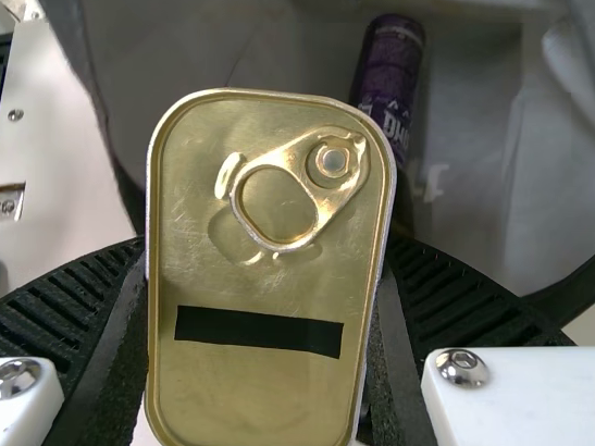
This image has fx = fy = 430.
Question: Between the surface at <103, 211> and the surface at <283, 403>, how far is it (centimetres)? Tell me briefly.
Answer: Around 31.4 cm, point to point.

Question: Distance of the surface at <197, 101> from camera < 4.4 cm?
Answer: no

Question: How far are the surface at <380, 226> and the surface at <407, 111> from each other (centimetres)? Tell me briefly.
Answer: Close to 26.2 cm.

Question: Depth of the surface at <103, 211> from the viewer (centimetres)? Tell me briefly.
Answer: The surface at <103, 211> sits about 36.5 cm away.

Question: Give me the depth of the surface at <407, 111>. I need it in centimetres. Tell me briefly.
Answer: I'd estimate 33.2 cm.

